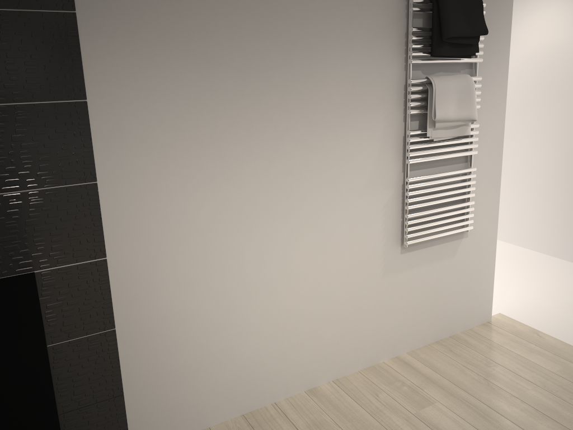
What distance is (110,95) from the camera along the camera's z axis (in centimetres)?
170

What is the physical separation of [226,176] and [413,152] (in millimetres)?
944

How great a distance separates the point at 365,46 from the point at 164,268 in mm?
1268

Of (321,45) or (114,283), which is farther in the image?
(321,45)

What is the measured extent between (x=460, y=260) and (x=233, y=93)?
5.31ft

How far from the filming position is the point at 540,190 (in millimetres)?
4000

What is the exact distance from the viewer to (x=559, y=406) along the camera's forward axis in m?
2.20

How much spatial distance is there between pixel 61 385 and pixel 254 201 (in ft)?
3.24

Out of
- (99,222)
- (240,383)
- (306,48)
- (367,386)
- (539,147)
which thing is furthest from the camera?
(539,147)

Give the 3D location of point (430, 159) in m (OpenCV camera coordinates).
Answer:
(0.70, -0.19, 2.43)

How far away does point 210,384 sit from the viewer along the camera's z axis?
211 cm

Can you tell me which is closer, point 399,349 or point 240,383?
point 240,383

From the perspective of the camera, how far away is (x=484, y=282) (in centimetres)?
289

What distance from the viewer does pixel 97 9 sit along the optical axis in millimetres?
1629

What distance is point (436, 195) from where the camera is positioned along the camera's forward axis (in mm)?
2497

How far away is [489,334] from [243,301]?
61.4 inches

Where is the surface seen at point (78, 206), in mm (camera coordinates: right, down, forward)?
(-719, 28, 1711)

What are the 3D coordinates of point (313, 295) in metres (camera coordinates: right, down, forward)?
(0.13, 0.45, 2.29)

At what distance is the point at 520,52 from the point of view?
3983 mm

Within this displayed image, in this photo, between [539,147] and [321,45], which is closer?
[321,45]

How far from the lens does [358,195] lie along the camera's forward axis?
2.31m

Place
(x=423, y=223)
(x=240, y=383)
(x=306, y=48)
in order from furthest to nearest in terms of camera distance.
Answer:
(x=423, y=223)
(x=240, y=383)
(x=306, y=48)

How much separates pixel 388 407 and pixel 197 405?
852mm
